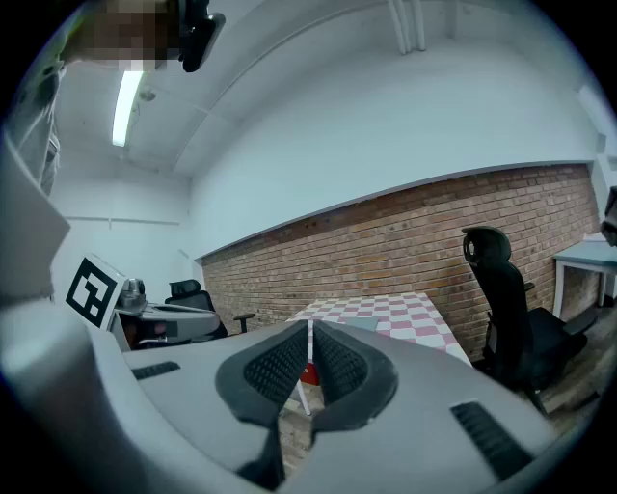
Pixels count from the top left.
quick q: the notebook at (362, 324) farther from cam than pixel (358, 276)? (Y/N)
N.

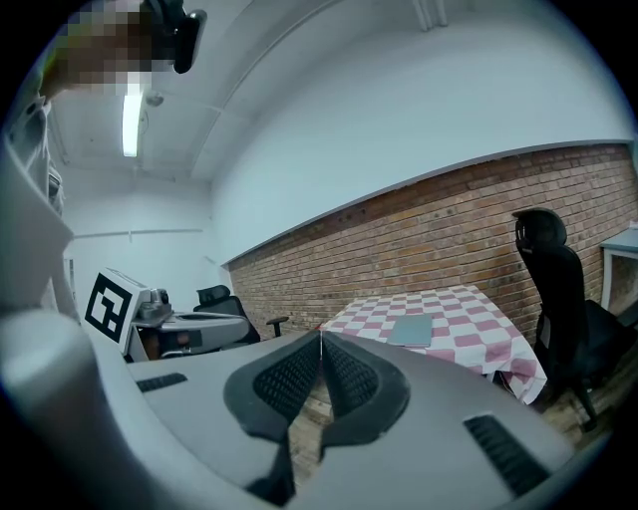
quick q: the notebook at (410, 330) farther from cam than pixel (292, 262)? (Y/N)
N.

